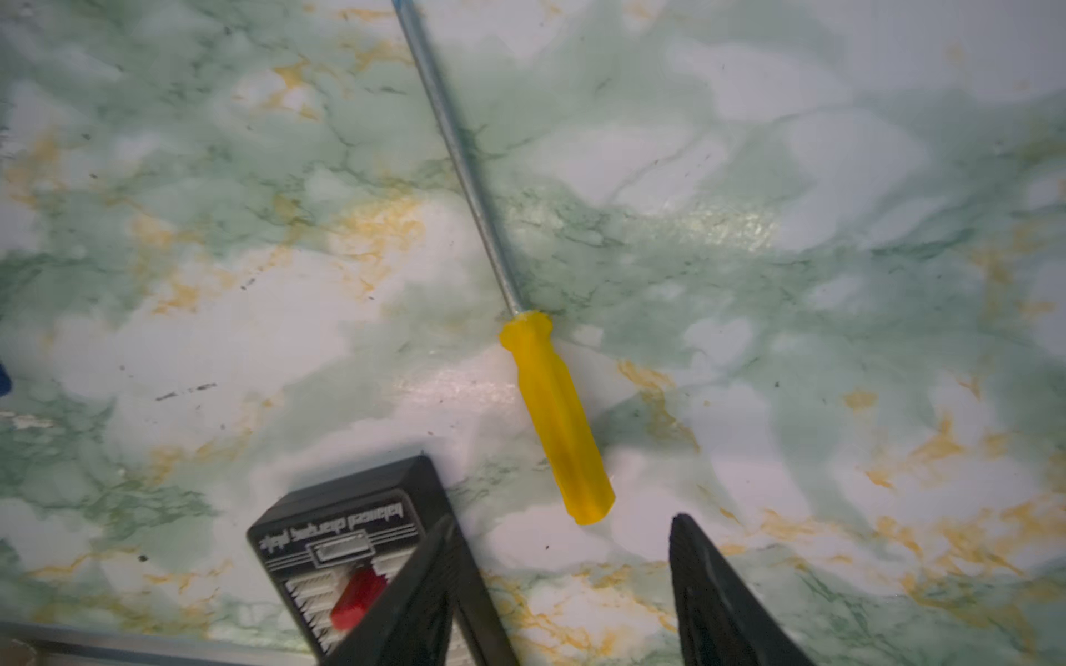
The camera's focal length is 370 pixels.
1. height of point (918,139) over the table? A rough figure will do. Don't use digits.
Zero centimetres
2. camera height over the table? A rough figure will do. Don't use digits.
Twelve centimetres
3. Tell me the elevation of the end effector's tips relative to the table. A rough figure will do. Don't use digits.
Four centimetres
